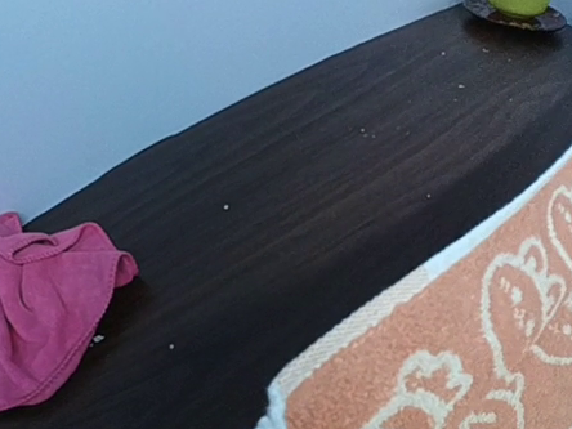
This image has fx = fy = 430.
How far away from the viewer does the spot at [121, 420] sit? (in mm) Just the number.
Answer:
216
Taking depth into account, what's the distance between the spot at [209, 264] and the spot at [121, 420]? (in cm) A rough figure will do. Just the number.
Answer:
12
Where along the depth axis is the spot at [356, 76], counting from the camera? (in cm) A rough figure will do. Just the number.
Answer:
46
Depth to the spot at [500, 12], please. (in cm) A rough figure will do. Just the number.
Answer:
54
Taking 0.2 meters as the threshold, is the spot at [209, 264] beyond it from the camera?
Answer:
Yes
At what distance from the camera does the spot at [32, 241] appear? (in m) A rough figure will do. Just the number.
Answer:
0.29
